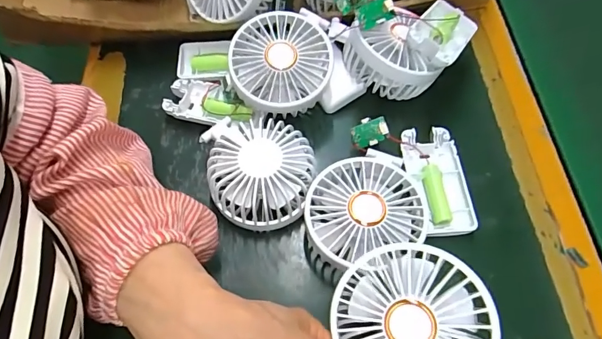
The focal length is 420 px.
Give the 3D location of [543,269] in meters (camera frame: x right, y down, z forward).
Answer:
(0.181, 0.075, 0.328)

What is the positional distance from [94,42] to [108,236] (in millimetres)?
275

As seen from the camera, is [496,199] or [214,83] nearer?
[496,199]

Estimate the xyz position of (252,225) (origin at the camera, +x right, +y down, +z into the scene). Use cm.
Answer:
(-3.9, 4.3, 32.8)

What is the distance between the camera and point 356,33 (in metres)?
0.359

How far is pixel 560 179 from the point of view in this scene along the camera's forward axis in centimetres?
36.6

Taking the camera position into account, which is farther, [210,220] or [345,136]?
[345,136]

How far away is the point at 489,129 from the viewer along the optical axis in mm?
386

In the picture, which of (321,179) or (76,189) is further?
(321,179)

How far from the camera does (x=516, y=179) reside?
1.197 ft

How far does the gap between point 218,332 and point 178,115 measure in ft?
0.718

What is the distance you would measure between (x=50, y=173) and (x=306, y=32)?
228 millimetres

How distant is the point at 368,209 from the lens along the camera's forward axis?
306mm

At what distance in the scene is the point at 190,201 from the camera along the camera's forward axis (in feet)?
0.929

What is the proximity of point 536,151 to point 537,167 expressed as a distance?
0.053 ft

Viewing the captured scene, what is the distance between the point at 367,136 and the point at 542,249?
0.160 metres

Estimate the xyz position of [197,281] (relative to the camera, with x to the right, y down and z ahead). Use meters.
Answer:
(-0.060, 0.064, 0.241)

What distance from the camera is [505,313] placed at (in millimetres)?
314

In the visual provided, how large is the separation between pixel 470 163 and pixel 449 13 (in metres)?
0.139

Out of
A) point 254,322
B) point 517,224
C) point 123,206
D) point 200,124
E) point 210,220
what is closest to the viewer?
point 254,322

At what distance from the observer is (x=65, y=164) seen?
26.8cm

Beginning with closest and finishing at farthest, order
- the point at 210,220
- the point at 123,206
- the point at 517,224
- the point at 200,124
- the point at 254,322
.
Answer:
the point at 254,322 → the point at 123,206 → the point at 210,220 → the point at 517,224 → the point at 200,124

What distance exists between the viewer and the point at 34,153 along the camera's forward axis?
26.5 centimetres
